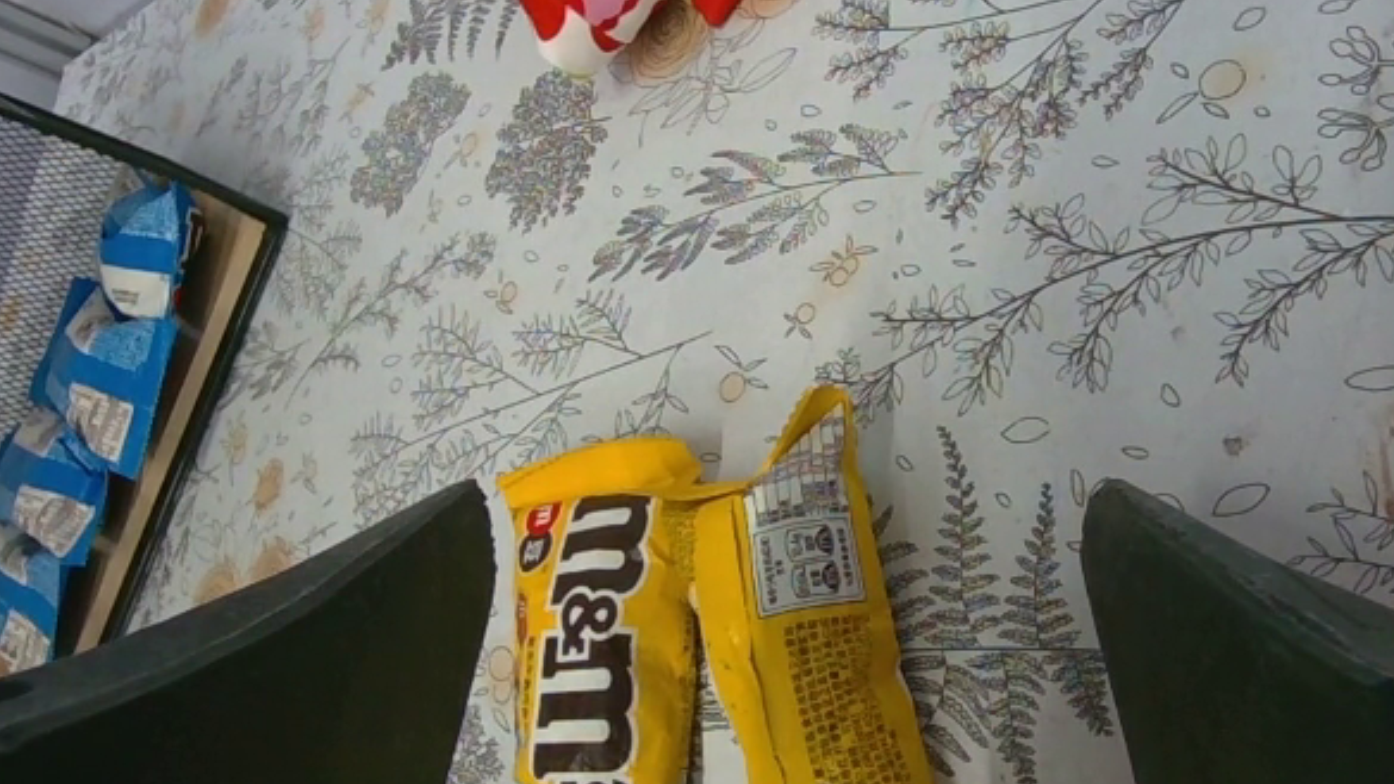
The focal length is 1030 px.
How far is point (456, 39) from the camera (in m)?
0.40
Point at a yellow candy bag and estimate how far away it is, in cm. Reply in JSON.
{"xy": [601, 539], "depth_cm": 25.6}
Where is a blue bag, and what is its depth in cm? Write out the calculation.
Location: (48, 484)
Edge pixels: (27, 534), (74, 440)
Span in pixels = sqrt((74 - 27)^2 + (534 - 440)^2) = 105 px
Real span: about 4.3 cm
Depth = focal length * real span / span in pixels = 1030 * 4.3 / 105 = 42.2 cm
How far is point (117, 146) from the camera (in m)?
0.44
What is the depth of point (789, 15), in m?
0.29
